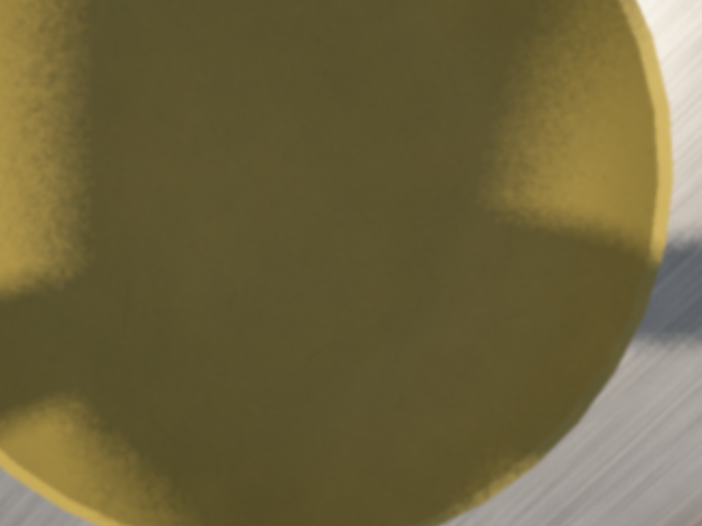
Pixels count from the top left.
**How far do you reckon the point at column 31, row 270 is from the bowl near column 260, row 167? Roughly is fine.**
0.06 m

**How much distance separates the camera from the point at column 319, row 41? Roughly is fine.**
0.22 m

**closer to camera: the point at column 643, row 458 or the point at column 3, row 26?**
The point at column 3, row 26

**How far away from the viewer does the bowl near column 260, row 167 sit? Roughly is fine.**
0.22 m

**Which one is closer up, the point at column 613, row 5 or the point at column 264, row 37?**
The point at column 613, row 5

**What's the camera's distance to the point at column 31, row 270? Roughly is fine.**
0.22 m

